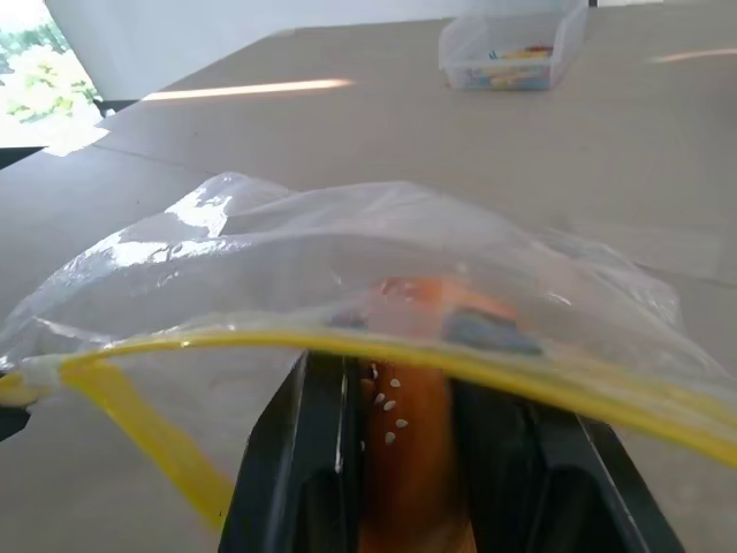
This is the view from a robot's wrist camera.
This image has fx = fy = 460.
estimated depth of the spot at pixel (722, 233) (centimeters) = 19.6
viewer distance to the spot at pixel (476, 434) (centimeters) = 6.6
distance from the spot at pixel (396, 426) to the spot at pixel (101, 197) (centimeters) = 43.0
deeper object, the spot at pixel (312, 419) vs the spot at pixel (101, 197) = spot at pixel (101, 197)
camera depth of the spot at pixel (247, 492) (centimeters) = 5.8
distance the spot at pixel (433, 497) to the spot at pixel (476, 434) (centimeters) = 1.3
spatial distance the spot at pixel (722, 233) to the spot at pixel (247, 492) (centimeters) = 22.7
range to the spot at pixel (396, 426) (centimeters) = 7.1
